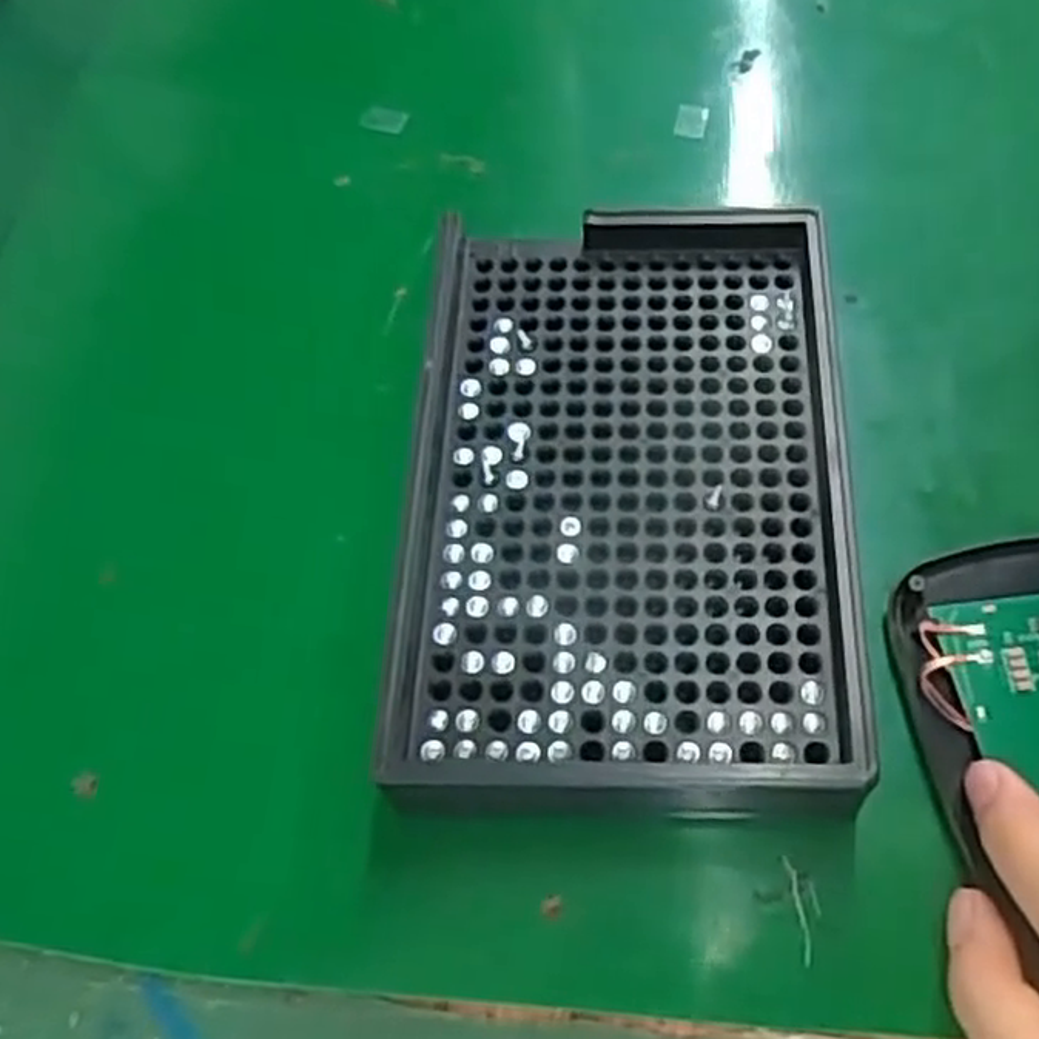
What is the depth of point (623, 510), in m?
0.220
